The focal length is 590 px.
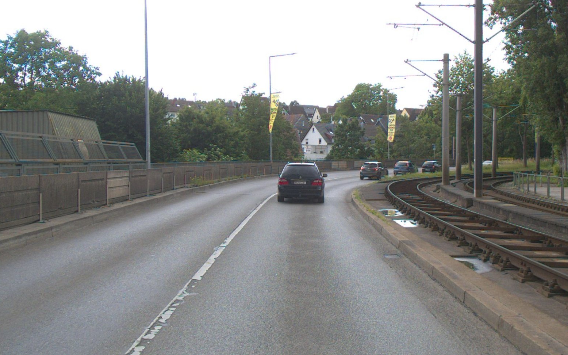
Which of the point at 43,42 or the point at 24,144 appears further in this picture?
the point at 43,42

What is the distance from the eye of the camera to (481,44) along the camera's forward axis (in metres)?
19.9

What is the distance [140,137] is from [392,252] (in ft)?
132

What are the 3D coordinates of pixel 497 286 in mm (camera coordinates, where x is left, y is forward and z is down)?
(-2426, 6639, 1176)

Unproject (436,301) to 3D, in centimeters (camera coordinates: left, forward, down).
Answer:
(-174, 666, 134)

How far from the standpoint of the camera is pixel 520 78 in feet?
134

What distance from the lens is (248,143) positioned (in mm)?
61022

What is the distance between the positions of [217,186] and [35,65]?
2833 cm

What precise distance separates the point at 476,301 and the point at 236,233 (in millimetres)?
7012

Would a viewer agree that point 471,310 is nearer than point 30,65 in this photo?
Yes

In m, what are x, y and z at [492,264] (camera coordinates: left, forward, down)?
(-3.01, 8.43, 1.20)

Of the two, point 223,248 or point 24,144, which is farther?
point 24,144

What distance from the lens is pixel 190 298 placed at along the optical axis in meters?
6.75

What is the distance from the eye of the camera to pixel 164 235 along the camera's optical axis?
40.1 ft

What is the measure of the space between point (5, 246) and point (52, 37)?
43.4m

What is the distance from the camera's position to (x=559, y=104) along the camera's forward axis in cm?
4026

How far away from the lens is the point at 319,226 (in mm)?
14337

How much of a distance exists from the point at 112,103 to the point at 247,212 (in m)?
35.7

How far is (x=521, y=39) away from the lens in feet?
138

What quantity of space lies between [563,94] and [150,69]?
2865cm

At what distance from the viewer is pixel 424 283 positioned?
7667 millimetres

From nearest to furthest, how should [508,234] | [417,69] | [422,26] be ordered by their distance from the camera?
1. [508,234]
2. [422,26]
3. [417,69]

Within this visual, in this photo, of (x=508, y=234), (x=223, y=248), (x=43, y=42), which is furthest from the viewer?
(x=43, y=42)
